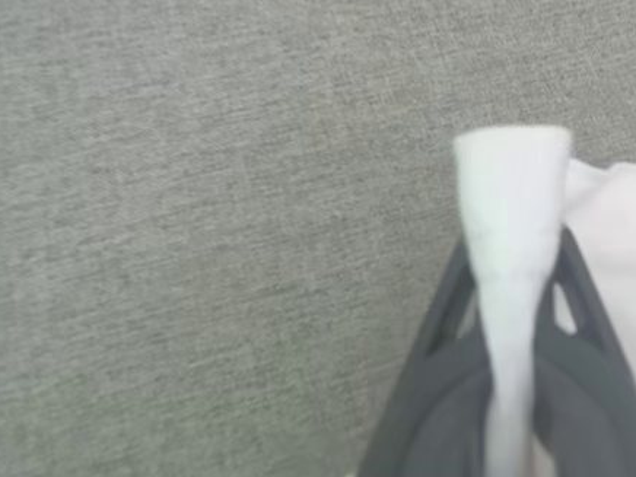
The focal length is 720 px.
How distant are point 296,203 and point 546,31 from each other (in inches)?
3.10

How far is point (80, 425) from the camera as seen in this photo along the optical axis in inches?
6.57

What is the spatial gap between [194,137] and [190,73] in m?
0.018

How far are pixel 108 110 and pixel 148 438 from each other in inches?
2.99

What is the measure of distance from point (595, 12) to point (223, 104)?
9.9 cm

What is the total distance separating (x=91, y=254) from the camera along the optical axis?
0.177m

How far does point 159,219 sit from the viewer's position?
17.8cm

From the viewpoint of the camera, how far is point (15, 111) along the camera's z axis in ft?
0.625

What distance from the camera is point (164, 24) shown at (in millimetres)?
194

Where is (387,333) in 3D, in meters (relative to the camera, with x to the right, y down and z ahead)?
(0.015, 0.021, 0.163)

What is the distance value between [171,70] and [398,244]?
7.0 centimetres

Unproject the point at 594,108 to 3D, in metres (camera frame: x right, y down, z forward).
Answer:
(0.069, -0.033, 0.171)

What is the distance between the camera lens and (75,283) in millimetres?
176

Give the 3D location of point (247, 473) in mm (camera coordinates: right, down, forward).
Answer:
(-13, 47, 160)

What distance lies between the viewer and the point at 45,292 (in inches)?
6.93

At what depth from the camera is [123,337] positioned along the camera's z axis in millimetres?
171

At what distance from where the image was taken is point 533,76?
0.176m
